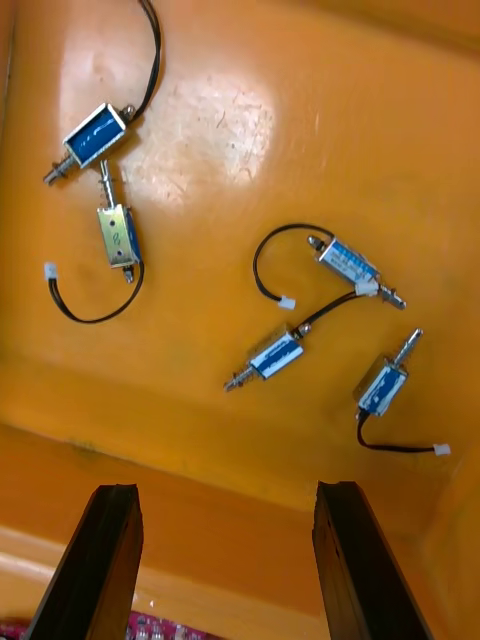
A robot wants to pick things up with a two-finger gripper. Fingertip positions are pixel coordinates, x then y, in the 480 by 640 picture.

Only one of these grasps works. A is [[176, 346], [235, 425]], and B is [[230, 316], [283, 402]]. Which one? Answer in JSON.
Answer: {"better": "B", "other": "misses"}

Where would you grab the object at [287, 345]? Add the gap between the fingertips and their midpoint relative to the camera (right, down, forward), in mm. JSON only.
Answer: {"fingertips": [[264, 315], [307, 364]], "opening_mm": 38, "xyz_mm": [31, 17, 219]}

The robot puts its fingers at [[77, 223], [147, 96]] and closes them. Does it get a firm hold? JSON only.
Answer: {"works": false, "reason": "blocked"}

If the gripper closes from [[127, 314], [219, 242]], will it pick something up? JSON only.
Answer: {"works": false, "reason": "misses"}

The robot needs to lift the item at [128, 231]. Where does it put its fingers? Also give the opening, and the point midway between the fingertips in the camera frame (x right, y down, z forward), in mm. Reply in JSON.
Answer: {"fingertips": [[86, 232], [142, 179]], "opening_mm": 42, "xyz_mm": [-61, -54, 205]}

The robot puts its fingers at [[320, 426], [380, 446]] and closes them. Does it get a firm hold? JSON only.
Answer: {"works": false, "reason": "slips"}

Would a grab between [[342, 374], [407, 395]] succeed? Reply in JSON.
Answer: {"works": true}

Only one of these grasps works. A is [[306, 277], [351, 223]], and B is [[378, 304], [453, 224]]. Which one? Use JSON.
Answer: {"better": "A", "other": "slips"}

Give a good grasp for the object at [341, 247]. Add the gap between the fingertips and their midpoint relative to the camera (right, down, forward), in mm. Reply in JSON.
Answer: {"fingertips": [[318, 288], [366, 232]], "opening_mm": 37, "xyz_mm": [58, -26, 205]}

